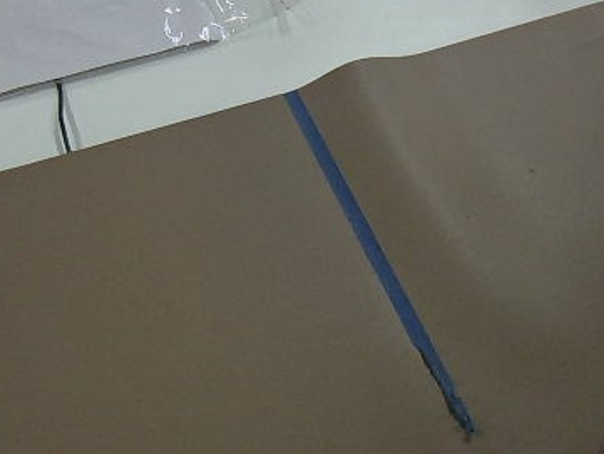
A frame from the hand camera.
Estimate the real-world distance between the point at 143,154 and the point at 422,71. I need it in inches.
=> 7.9in.
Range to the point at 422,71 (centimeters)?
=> 54.3cm.
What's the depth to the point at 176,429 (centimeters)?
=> 39.7cm.
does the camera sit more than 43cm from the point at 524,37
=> Yes.
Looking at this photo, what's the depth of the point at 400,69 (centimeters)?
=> 54.2cm.
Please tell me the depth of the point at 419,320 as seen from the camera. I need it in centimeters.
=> 43.7cm.
